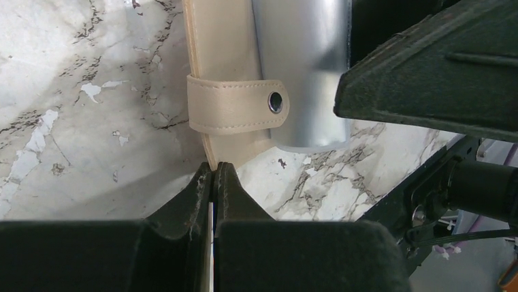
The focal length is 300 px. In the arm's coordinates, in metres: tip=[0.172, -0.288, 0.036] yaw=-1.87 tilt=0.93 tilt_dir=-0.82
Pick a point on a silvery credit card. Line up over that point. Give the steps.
Silvery credit card: pixel (301, 54)
Going straight down, the gripper lands at: (195, 160)
Offset right in the picture ~ 0.021 m
Offset up in the picture ~ 0.055 m
Picture right, in the arm's axes = (cos(yaw), sin(yaw)) = (cos(-1.87), sin(-1.87)) = (-0.295, -0.956)
Picture up, in the arm's axes = (-sin(yaw), cos(yaw)) = (0.956, -0.295)
Move = offset right * picture right + offset up * picture up = 0.021 * (-0.295, -0.956) + 0.055 * (0.956, -0.295) = (0.046, -0.036) m
Target = tip + move = (0.172, -0.288) + (0.046, -0.036) = (0.218, -0.324) m
Distance to move = sqrt(0.046**2 + (-0.036)**2) = 0.058 m
Lined up already (within 0.02 m)? 0.058 >= 0.02, so no
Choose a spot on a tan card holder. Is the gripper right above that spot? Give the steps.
Tan card holder: pixel (223, 40)
Going straight down, the gripper lands at: (195, 160)
Offset right in the picture ~ -0.007 m (as if seen from straight overhead; perspective puts the point's pixel right of the landing spot)
Offset up in the picture ~ 0.060 m
Picture right, in the arm's axes = (cos(yaw), sin(yaw)) = (cos(-1.87), sin(-1.87)) = (-0.295, -0.956)
Picture up, in the arm's axes = (-sin(yaw), cos(yaw)) = (0.956, -0.295)
Move = offset right * picture right + offset up * picture up = -0.007 * (-0.295, -0.956) + 0.060 * (0.956, -0.295) = (0.059, -0.011) m
Target = tip + move = (0.172, -0.288) + (0.059, -0.011) = (0.231, -0.299) m
Distance to move = sqrt(0.059**2 + (-0.011)**2) = 0.060 m
Lined up (within 0.02 m)? 0.060 >= 0.02, so no
